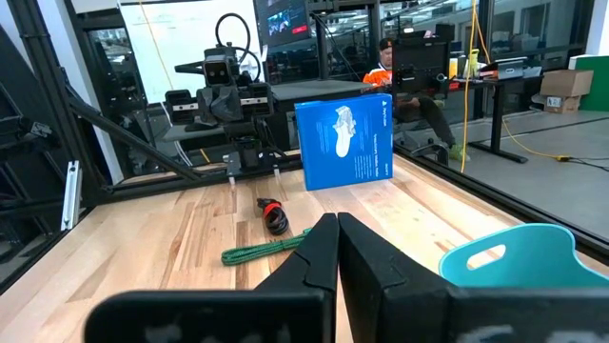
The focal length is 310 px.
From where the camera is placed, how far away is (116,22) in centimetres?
299.0

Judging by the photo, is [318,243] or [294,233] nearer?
[318,243]

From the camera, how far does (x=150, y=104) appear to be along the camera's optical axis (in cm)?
294.6

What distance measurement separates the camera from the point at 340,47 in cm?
355.3

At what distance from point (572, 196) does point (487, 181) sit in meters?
0.526

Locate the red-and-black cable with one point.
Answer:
(273, 214)

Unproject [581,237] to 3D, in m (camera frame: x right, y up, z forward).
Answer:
(0.324, -0.079, 0.362)

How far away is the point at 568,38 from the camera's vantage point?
4.015 metres

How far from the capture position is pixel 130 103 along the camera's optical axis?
3.267m

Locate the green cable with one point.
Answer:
[262, 250]

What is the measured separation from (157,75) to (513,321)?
3.283 m

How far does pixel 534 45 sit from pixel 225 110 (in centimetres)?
491.0

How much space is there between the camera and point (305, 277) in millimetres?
61

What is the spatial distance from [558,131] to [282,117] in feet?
11.868

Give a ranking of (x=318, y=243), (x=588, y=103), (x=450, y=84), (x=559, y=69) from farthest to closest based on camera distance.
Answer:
1. (x=559, y=69)
2. (x=588, y=103)
3. (x=450, y=84)
4. (x=318, y=243)

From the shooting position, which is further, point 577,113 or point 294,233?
point 577,113

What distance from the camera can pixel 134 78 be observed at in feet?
10.391

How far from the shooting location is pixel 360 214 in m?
0.512

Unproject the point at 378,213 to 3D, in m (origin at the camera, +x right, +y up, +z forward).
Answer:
(0.113, -0.070, 0.508)
